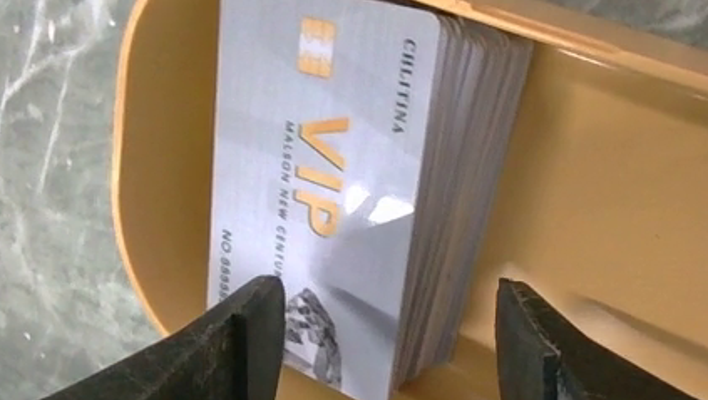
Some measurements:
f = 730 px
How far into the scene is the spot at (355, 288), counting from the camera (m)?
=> The spot at (355, 288) sits 0.158 meters from the camera.
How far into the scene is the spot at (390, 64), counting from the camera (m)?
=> The spot at (390, 64) sits 0.139 meters from the camera.
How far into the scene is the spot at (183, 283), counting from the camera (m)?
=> The spot at (183, 283) sits 0.188 meters from the camera.
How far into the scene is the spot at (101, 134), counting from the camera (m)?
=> The spot at (101, 134) sits 0.250 meters from the camera.
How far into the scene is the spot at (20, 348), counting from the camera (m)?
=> The spot at (20, 348) sits 0.315 meters from the camera.
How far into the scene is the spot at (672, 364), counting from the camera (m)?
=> The spot at (672, 364) sits 0.149 meters from the camera.
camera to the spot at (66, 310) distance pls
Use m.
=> The spot at (66, 310) has a depth from the camera of 0.288 meters.
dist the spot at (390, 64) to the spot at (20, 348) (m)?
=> A string stretched from the spot at (390, 64) to the spot at (20, 348) would measure 0.245 meters.
